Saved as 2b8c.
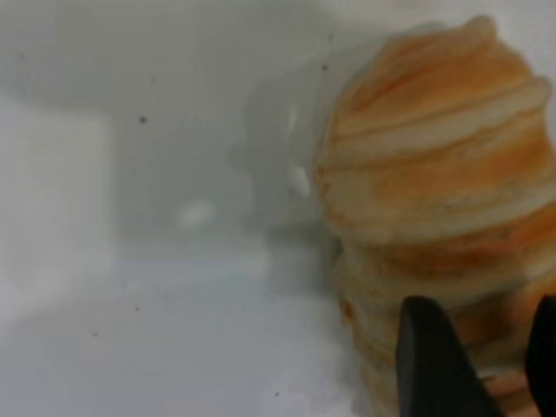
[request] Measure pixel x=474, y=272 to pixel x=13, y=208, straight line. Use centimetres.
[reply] 12.1 centimeters
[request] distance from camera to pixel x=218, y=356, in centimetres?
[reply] 16.8 centimeters
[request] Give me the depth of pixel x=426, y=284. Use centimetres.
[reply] 13.0 centimeters
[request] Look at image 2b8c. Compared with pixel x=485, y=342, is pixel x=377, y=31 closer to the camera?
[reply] no
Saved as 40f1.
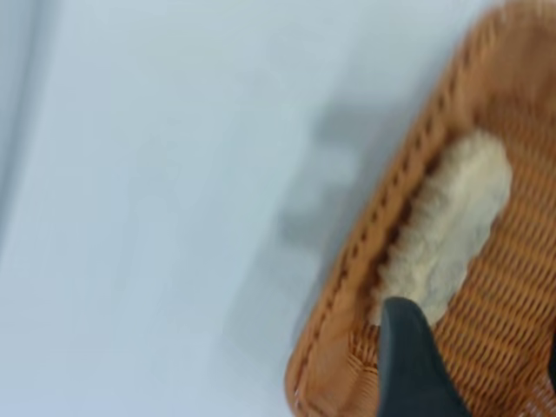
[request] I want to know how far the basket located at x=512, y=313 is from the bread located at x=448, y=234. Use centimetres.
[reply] 10.0 centimeters
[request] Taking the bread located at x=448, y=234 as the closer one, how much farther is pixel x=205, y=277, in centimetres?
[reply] 10.1 centimeters
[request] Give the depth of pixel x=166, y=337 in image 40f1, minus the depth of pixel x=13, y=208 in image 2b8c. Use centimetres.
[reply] 32.1 centimeters
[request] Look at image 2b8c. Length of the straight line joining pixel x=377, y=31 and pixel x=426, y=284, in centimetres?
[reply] 7.8 centimeters
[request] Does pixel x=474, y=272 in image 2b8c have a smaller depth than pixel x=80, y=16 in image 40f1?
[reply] yes
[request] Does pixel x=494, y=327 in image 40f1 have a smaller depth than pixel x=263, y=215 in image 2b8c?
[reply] no
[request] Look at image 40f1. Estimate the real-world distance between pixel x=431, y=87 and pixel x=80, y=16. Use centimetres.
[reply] 28.9 centimeters
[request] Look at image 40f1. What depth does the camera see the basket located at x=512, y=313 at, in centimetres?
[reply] 40.1 centimeters
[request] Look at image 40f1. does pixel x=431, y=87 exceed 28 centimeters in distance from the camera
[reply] yes
